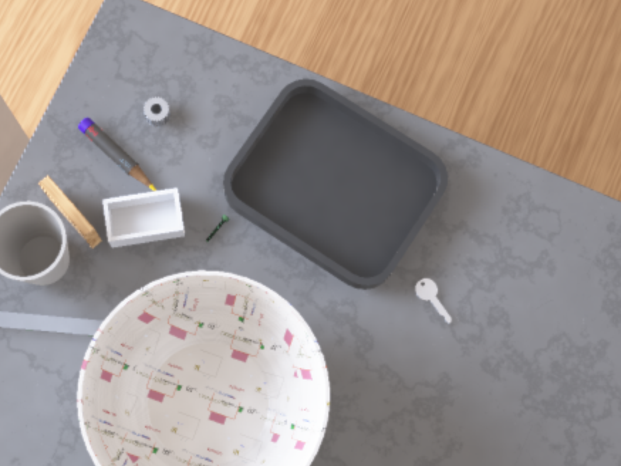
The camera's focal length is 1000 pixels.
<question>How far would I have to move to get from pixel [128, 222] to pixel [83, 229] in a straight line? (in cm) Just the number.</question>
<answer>6.1</answer>
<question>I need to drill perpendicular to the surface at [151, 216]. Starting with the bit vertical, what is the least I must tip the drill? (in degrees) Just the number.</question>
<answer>0</answer>
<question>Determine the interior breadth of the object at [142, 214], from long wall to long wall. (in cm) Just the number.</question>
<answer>3.3</answer>
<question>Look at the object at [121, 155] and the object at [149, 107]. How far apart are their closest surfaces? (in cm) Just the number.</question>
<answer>3.7</answer>
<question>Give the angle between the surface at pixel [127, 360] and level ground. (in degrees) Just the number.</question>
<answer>51</answer>
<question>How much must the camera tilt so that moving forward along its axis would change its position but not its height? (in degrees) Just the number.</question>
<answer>76</answer>
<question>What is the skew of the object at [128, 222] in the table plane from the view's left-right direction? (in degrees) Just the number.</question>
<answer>10</answer>
